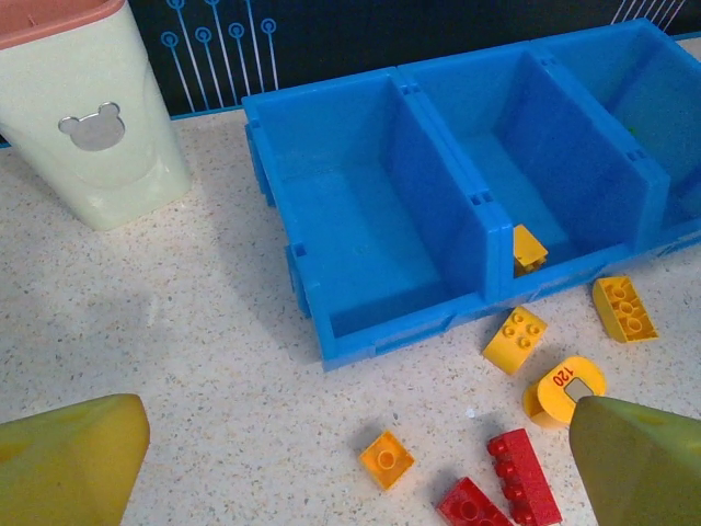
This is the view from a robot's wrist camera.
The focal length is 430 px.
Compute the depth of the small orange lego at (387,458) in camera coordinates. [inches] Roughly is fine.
Somewhere near 13 inches.
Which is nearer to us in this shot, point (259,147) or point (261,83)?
Should be point (259,147).
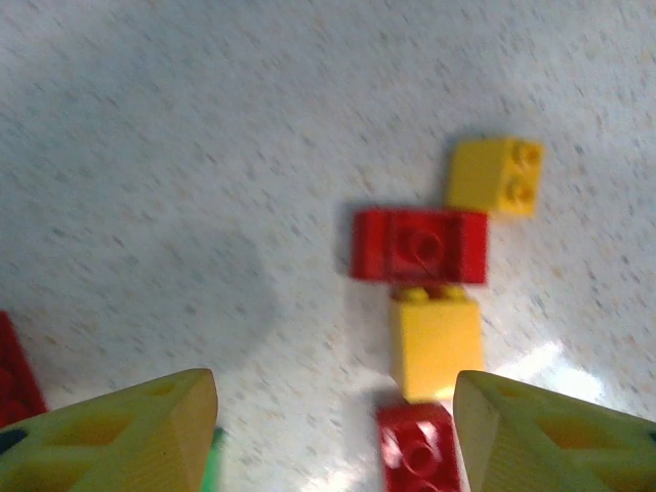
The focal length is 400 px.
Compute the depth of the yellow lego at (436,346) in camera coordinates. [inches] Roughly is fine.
Somewhere near 6 inches.
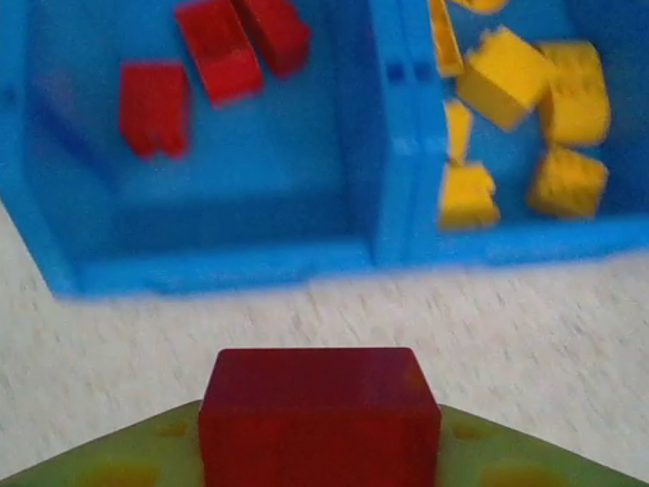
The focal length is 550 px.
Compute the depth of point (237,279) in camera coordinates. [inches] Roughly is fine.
Somewhere near 10 inches.
